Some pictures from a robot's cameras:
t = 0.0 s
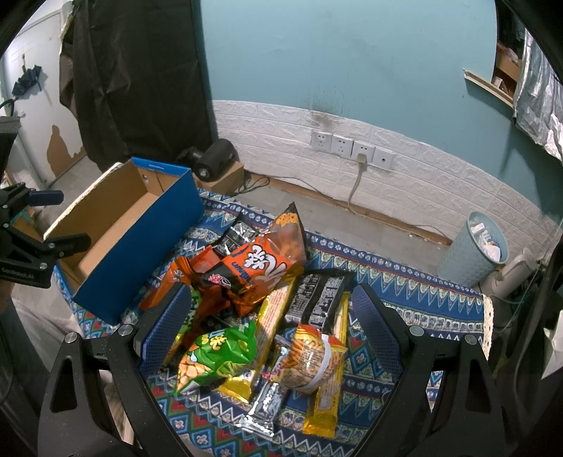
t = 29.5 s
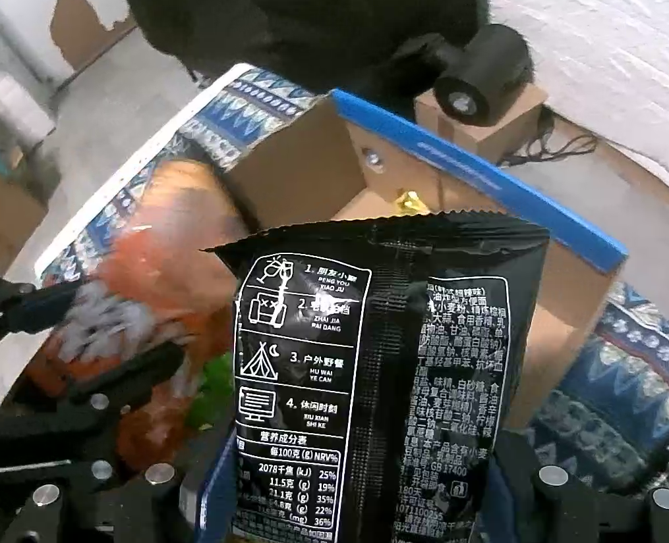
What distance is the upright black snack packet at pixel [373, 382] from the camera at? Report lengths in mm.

87 mm

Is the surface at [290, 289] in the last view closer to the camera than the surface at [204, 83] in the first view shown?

Yes

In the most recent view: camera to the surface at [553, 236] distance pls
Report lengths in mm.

201 mm

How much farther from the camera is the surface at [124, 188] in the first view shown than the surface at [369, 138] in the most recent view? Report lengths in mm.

158 mm

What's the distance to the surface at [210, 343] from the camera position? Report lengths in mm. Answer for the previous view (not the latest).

212 mm

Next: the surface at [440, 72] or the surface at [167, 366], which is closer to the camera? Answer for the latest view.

The surface at [167, 366]

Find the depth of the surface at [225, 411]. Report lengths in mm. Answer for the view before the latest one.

206 mm

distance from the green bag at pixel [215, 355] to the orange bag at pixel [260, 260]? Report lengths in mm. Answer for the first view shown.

130 mm

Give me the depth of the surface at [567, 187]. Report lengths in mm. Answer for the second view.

718 mm

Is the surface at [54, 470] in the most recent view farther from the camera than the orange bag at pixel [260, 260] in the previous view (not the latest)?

No

